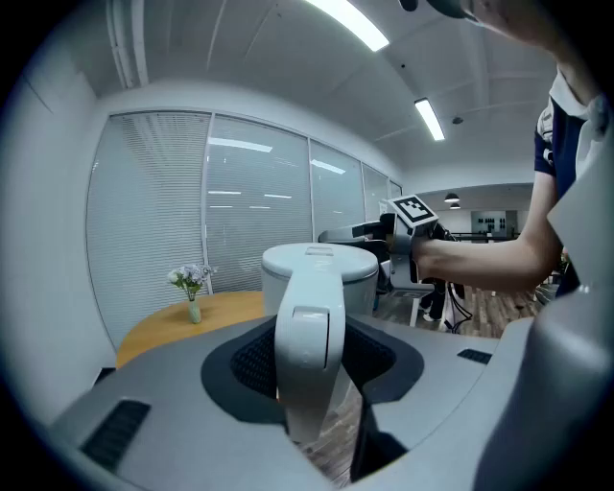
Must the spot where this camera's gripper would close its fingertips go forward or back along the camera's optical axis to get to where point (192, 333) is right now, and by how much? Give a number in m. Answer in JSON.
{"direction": "forward", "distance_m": 0.374}

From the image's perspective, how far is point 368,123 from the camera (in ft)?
7.957

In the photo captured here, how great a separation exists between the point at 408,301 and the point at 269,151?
287.1cm

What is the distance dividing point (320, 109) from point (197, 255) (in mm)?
2416

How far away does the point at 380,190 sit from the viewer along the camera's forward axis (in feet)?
8.598

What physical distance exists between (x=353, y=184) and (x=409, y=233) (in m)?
2.149

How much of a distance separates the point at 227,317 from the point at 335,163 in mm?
2071

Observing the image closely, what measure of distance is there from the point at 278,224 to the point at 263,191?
34.8 centimetres

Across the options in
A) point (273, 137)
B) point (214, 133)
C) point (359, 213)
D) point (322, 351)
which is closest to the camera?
point (322, 351)

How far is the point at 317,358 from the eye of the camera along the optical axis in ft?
0.228

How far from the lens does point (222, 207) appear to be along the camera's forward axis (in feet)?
3.497

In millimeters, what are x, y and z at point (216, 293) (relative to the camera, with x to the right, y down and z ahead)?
(-697, 379, 965)

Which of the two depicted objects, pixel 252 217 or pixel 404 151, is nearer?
pixel 252 217

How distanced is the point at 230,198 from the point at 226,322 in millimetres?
947

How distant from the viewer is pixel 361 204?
2.179m

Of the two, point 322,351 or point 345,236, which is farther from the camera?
point 345,236

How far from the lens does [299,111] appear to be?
1466 millimetres

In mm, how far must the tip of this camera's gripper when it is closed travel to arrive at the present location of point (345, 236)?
142

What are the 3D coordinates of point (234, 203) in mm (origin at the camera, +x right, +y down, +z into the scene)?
(-619, -342, 1124)

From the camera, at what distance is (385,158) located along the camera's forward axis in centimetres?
281.2

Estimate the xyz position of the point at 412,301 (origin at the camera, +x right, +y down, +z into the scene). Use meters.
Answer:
(1.722, 0.954, 2.008)

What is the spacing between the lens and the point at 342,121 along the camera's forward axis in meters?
1.941

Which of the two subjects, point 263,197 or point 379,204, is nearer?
point 263,197

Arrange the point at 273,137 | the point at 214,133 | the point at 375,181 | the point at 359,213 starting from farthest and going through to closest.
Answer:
1. the point at 375,181
2. the point at 359,213
3. the point at 273,137
4. the point at 214,133

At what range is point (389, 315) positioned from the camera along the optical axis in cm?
173.2

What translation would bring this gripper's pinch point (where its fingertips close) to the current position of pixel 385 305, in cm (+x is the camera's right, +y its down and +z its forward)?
(119.9, 90.8, 190.5)

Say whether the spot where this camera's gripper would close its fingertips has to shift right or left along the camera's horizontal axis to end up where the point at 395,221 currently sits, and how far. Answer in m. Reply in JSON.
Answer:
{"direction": "right", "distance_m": 0.126}
